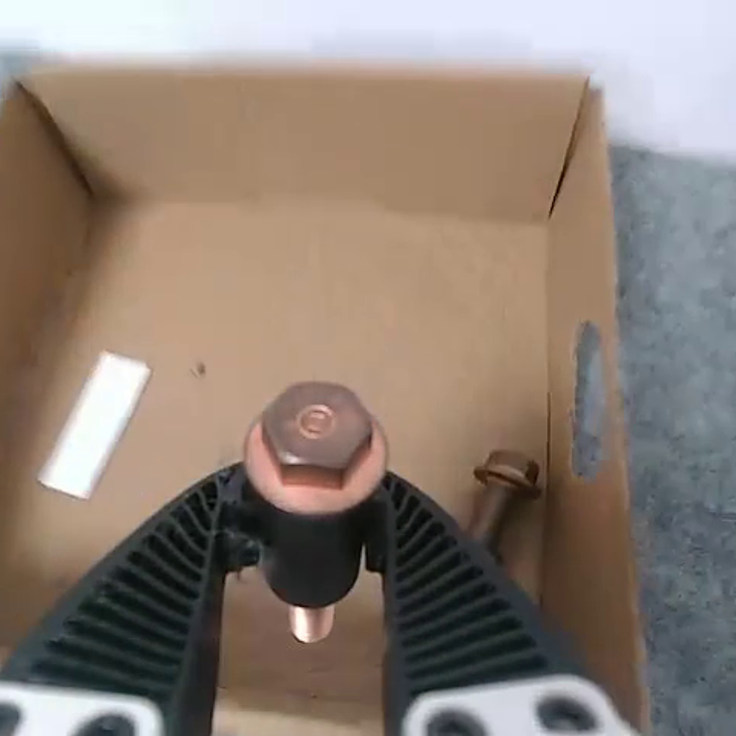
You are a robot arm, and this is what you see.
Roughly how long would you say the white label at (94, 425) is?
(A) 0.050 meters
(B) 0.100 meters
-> A
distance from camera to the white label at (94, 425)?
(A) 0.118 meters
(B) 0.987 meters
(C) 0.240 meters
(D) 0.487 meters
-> C
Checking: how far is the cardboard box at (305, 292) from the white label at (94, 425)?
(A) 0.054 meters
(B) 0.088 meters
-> B
